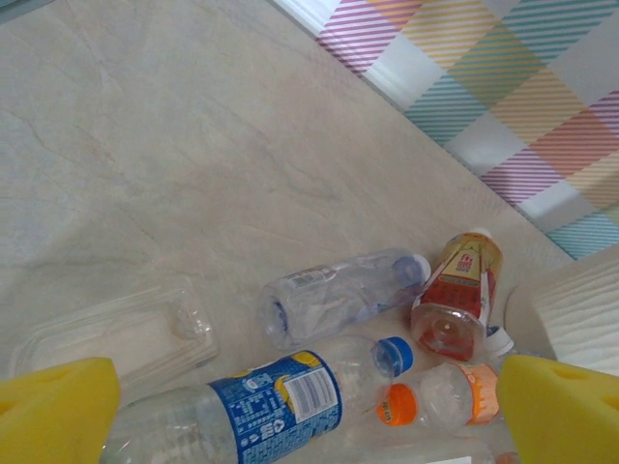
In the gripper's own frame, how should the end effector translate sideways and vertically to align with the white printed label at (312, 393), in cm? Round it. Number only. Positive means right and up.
(1, -12)
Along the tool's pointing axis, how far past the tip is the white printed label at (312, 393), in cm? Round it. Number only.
10
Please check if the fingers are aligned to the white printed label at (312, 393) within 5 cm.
no
